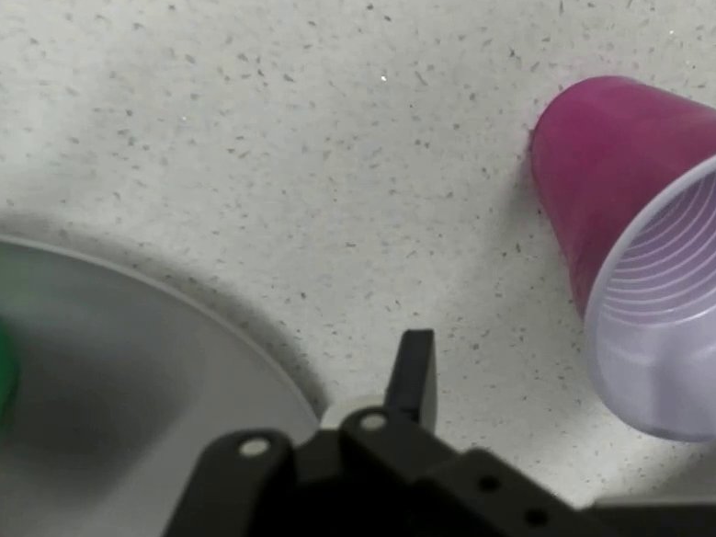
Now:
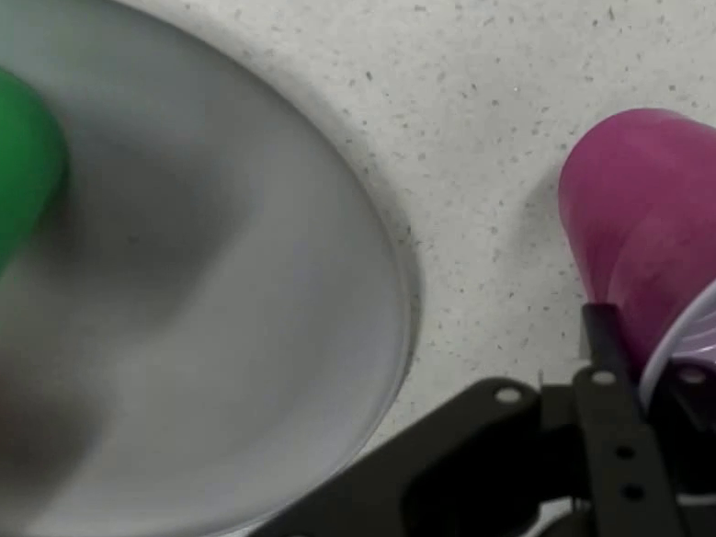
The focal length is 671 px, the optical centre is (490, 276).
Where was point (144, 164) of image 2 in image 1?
[88, 368]
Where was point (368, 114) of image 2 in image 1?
[296, 322]
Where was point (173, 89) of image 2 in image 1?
[118, 312]
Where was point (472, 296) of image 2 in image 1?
hidden
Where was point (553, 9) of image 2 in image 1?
[462, 242]
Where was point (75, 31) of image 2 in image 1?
[31, 272]
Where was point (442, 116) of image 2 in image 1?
[364, 322]
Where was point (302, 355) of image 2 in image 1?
hidden
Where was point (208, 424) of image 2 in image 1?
out of view
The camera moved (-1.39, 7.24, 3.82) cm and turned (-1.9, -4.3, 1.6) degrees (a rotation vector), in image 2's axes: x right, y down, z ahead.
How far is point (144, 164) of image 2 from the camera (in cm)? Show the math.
Match in image 1: (88, 368)
Lens distortion: small
Without the rotation = (88, 368) rotated by (1.9, 4.3, -1.6) degrees = (157, 352)
Parallax in y = 352 − 164 = 188 px
Pixels from centre = 352 − 276 = 76 px
Depth = (focal length × move down − pixels from centre × move ahead) ÷ parallax = (671 × 7.24 − 76 × 3.82) ÷ 188 = (4858.04 − 290.32) ÷ 188 = 4567.72 ÷ 188 = 24.3 cm
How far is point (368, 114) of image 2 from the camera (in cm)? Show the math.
Match in image 1: (296, 322)
Lens distortion: small
Without the rotation = (296, 322) rotated by (1.9, 4.3, -1.6) degrees = (351, 304)
Parallax in y = 304 − 114 = 190 px
Pixels from centre = 304 − 276 = 28 px
Depth = (focal length × move down − pixels from centre × move ahead) ÷ parallax = (671 × 7.24 − 28 × 3.82) ÷ 190 = (4858.04 − 106.96) ÷ 190 = 4751.08 ÷ 190 = 25.0 cm
